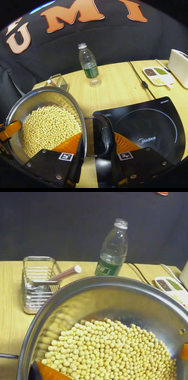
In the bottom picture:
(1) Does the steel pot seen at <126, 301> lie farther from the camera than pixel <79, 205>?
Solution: no
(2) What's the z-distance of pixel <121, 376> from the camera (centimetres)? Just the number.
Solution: 18.9
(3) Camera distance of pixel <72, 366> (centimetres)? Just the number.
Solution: 17.7
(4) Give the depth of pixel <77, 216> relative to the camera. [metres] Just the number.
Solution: 0.546
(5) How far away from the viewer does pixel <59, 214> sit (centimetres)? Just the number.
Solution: 51.7
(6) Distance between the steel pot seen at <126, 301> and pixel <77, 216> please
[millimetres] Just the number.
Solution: 416
